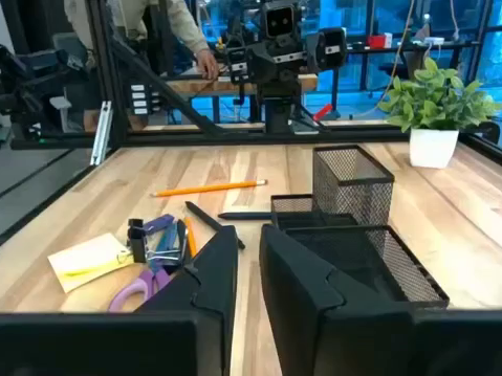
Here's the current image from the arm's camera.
Sideways move to line up with the purple-handled scissors, please.
9.3 cm to the left
how far do the fingers have to go forward to get to the purple-handled scissors
20.2 cm
How far vertically does the purple-handled scissors sit from the gripper's forward line, in the gripper's own frame?
16.3 cm down
